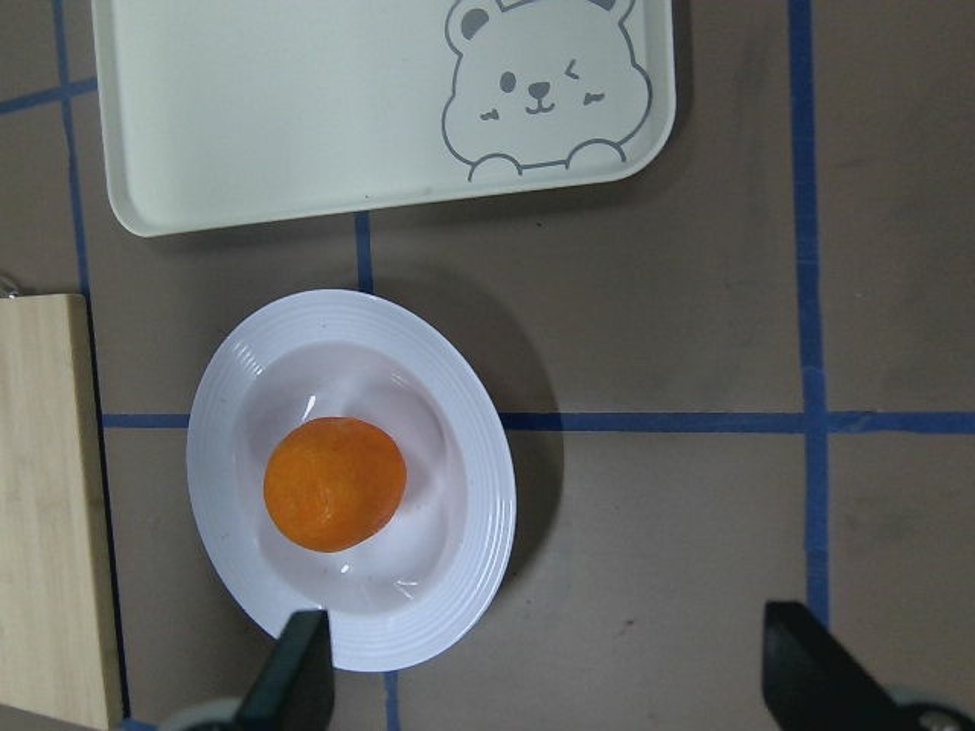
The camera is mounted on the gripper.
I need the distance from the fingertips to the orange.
Roughly 22.4 cm.
